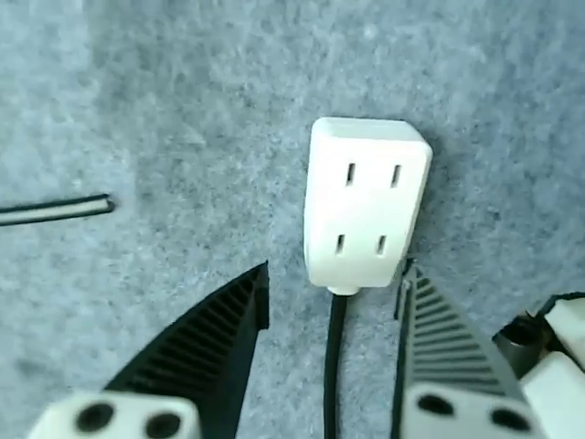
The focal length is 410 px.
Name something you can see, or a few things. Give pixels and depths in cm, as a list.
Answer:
- white outlet block (366,202): 11.2 cm

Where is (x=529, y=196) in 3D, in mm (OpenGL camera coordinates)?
(78, 8, -136)

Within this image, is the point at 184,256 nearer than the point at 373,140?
No

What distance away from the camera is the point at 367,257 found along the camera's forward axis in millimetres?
122

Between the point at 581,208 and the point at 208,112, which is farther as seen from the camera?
the point at 581,208

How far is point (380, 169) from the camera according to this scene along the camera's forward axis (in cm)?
10.7

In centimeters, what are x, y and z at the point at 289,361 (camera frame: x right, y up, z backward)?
(-0.1, -5.7, -16.5)

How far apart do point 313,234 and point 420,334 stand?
3.9 centimetres

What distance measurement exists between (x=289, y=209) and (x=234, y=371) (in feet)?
0.17

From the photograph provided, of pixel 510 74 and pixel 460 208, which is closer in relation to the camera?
pixel 510 74

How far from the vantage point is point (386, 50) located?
110 mm

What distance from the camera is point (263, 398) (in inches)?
6.87

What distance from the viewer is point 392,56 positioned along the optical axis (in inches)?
4.37

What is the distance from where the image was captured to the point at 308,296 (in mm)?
150

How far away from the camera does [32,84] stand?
0.11 metres

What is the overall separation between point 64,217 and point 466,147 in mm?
124

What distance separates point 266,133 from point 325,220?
3.0 cm

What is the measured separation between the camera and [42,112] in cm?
11.1
